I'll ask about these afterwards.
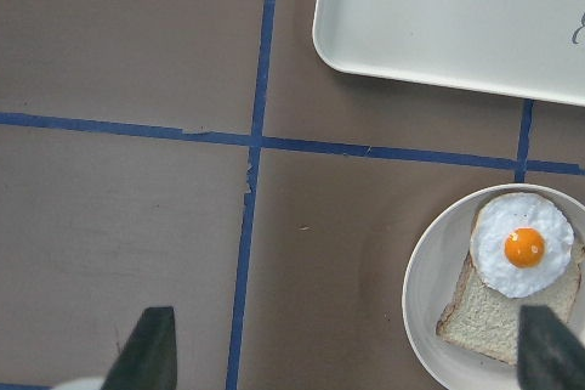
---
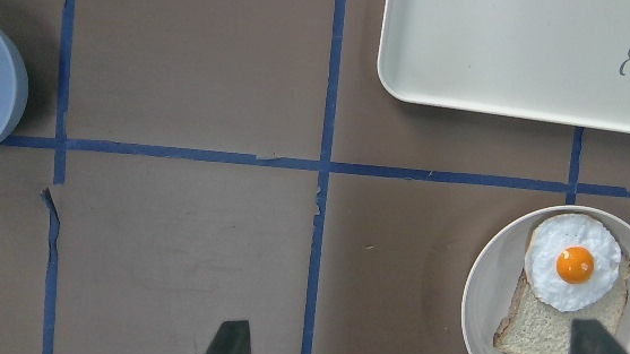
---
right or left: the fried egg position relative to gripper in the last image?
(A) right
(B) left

(A)

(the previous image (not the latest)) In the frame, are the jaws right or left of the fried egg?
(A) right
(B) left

(B)

